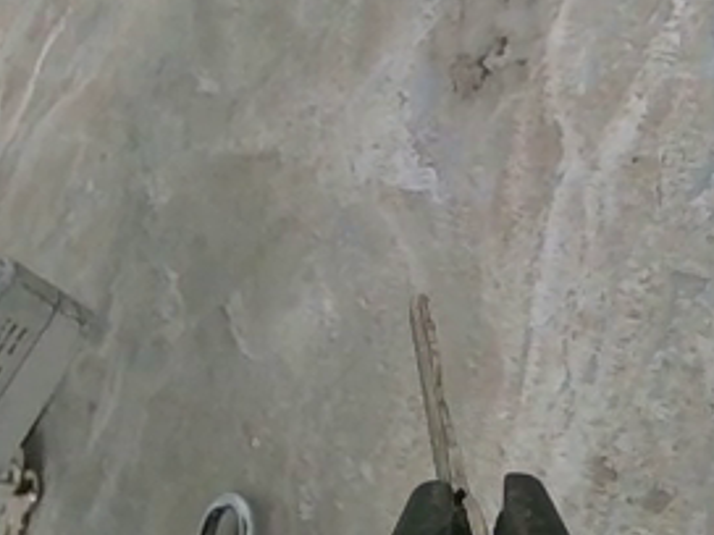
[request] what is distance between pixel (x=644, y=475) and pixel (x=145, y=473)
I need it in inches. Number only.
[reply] 7.0
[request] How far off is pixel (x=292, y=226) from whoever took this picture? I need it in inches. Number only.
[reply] 12.0
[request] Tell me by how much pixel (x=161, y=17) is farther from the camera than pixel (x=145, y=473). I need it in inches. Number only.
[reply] 2.6
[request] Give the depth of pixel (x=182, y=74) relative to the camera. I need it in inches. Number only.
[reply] 14.7
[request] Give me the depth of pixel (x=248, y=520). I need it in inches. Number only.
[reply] 11.3
